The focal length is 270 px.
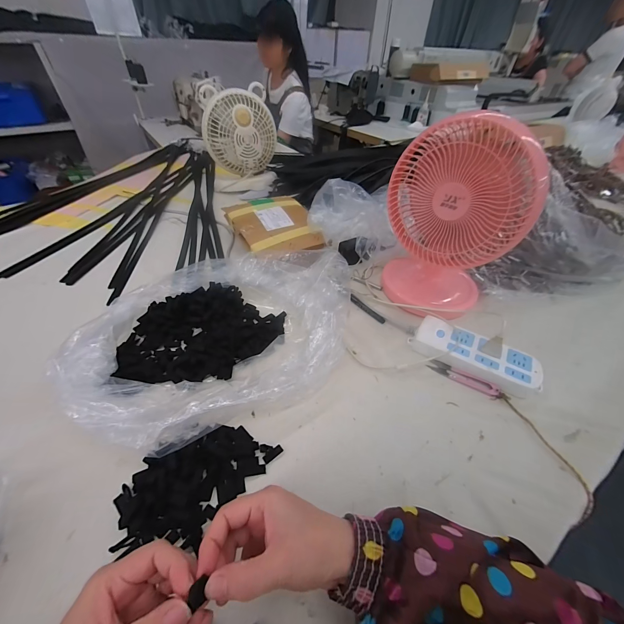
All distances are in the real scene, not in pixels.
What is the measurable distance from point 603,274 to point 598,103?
222.9 cm

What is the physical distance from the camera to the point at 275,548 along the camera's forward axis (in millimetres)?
197

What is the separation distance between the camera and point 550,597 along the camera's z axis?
8.10 inches

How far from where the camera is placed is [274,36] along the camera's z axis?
1.278 meters

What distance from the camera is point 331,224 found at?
2.011 ft

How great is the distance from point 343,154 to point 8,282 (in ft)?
3.384

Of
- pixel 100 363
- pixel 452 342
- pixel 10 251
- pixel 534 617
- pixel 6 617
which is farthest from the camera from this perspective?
pixel 10 251

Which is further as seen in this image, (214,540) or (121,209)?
(121,209)

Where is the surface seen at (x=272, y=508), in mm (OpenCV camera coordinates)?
(-32, 158, 218)

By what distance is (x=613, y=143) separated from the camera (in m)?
1.343

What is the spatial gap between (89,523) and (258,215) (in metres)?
0.592

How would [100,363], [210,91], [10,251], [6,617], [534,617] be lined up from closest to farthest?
1. [534,617]
2. [6,617]
3. [100,363]
4. [10,251]
5. [210,91]

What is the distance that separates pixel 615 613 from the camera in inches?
8.73

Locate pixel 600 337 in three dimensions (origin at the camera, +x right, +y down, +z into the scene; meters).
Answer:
(0.520, 0.047, 0.487)

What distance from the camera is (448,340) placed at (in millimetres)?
448

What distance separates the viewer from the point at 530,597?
0.673 feet

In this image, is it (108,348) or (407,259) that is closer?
(108,348)

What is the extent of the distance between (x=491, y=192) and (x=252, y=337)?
410 mm

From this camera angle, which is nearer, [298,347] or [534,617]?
[534,617]

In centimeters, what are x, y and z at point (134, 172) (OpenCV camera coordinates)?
(-65.1, -51.3, 99.1)

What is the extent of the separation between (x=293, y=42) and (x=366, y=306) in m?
1.511

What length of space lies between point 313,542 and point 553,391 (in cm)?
41.4

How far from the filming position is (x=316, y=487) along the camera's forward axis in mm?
316
